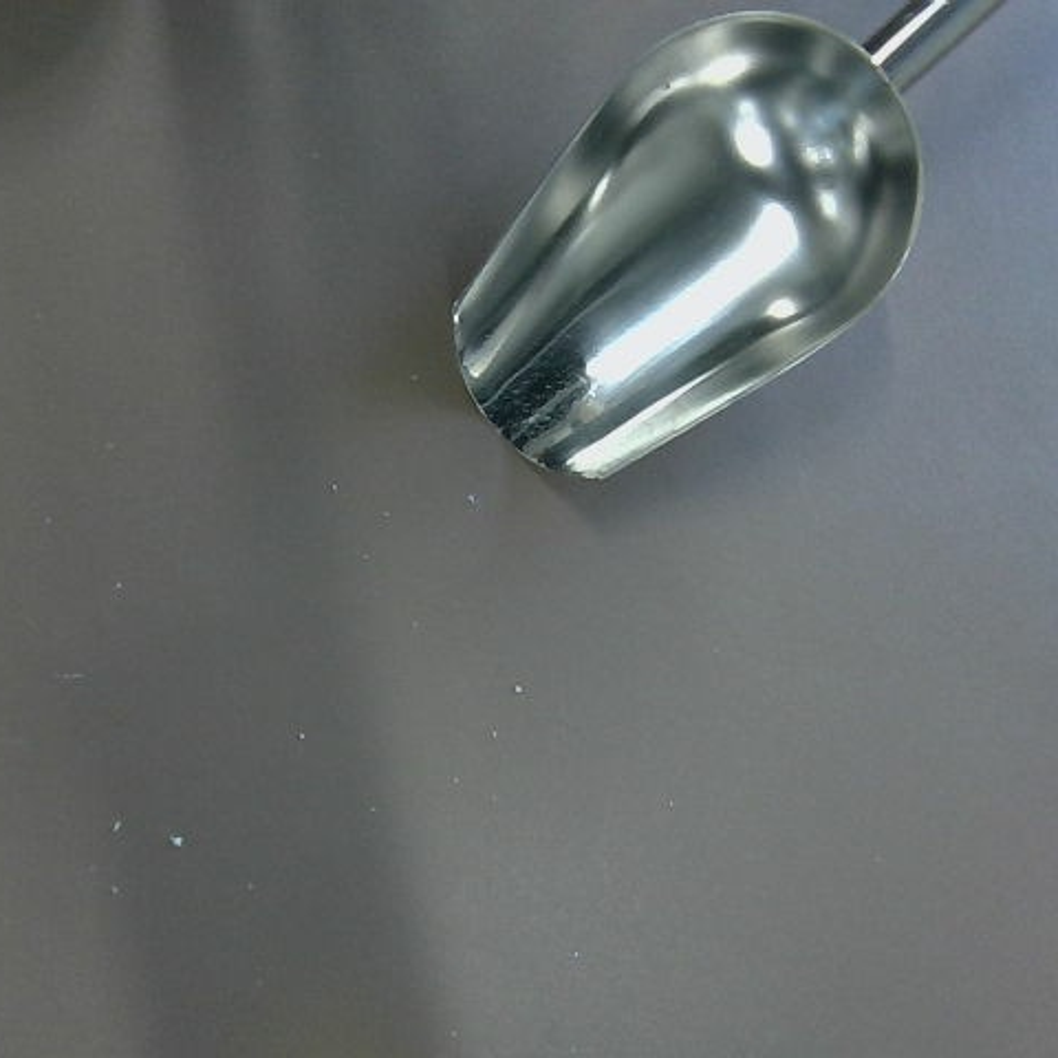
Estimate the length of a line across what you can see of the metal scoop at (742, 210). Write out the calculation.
Real size: about 9.6 cm
Edge pixels: (609, 97), (861, 312)
Size in the image = sqrt((861 - 609)^2 + (312 - 97)^2) = 331 px
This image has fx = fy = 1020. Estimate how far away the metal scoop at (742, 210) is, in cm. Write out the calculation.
Distance = focal length * real size / size in the image = 1020 * 9.6 / 331 = 29.6 cm
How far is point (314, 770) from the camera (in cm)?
32.5
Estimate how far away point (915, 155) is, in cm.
29.1
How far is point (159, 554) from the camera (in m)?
0.324
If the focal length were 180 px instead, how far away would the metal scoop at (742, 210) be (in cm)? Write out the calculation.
Distance = focal length * real size / size in the image = 180 * 9.6 / 331 = 5.2 cm
